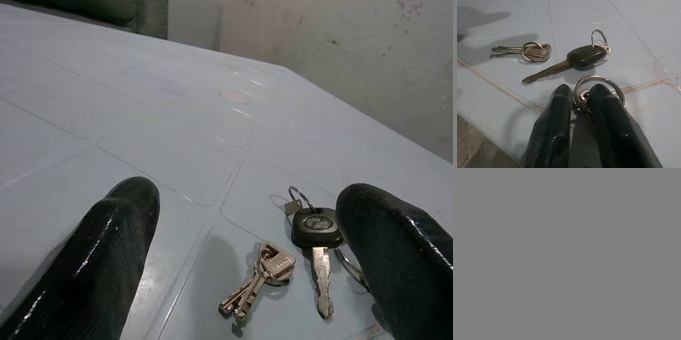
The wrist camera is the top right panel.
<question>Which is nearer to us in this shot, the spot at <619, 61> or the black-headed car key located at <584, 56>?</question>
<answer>The black-headed car key located at <584, 56></answer>
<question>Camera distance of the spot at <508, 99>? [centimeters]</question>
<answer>11.5 centimeters</answer>
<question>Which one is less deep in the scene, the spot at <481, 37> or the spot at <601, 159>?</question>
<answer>The spot at <601, 159></answer>
